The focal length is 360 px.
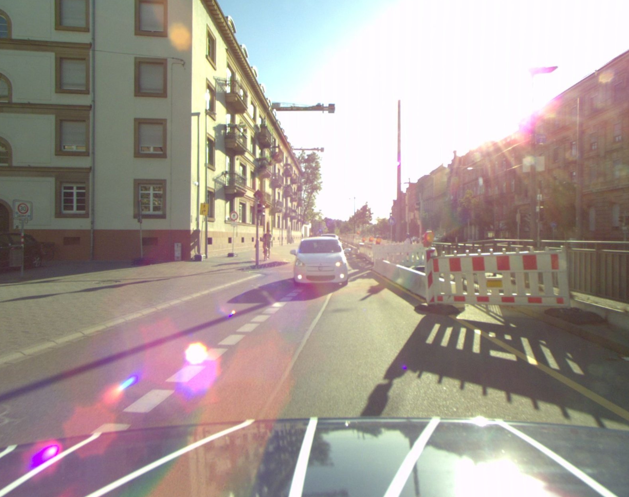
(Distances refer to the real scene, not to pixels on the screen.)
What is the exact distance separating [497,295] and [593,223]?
43.7 m

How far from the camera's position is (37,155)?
17.9 metres

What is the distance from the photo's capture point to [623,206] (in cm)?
3537

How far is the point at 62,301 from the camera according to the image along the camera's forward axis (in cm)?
915

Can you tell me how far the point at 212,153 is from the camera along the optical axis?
22.2m

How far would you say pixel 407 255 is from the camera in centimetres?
1496

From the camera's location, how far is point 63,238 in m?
18.2

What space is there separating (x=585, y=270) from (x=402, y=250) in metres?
9.22

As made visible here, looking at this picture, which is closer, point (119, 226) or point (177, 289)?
point (177, 289)

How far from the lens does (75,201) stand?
60.5ft

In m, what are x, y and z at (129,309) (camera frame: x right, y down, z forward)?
(-4.17, 1.37, 8.17)

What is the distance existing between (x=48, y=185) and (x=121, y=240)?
4442 mm

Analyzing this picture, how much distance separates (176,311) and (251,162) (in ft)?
81.2

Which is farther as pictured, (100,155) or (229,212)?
(229,212)

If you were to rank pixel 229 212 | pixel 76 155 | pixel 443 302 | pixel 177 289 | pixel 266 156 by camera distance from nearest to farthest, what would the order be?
pixel 443 302, pixel 177 289, pixel 76 155, pixel 229 212, pixel 266 156

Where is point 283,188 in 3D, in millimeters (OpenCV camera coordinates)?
(-4377, -8405, 49959)

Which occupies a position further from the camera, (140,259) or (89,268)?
(140,259)

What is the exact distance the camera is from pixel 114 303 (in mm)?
8939

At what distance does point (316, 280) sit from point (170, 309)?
4.45m

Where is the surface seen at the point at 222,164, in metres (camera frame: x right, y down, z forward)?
(-6.11, -5.58, 23.77)

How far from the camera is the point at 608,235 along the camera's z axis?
3732 cm

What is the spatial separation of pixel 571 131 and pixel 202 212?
150ft

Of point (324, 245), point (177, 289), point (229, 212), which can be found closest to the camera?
point (177, 289)
